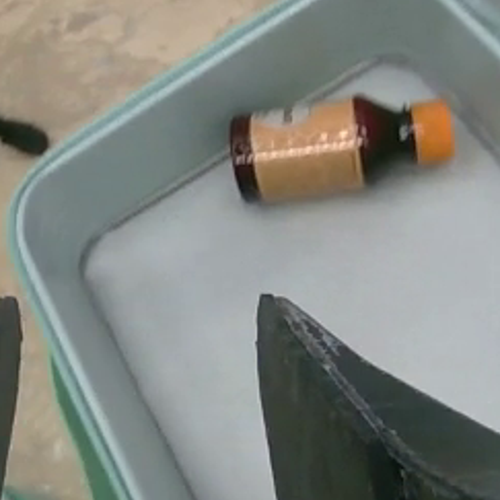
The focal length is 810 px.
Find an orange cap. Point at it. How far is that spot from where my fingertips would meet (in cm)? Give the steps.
Where the fingertips would meet: at (134, 316), depth: about 14.9 cm
Orange cap: at (435, 124), depth: about 36.2 cm
Ahead = object depth - fingertip depth = 36.2 - 14.9 = 21.3 cm
Right of the fingertips: about 13.3 cm
Down from the fingertips: about -6.0 cm
Distance = sqrt(ahead^2 + right^2 + down^2) = sqrt(21.3^2 + 13.3^2 + (-6.0)^2) = 25.8 cm
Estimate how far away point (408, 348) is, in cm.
36.1
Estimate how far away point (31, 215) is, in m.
0.376
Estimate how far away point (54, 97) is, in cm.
49.6
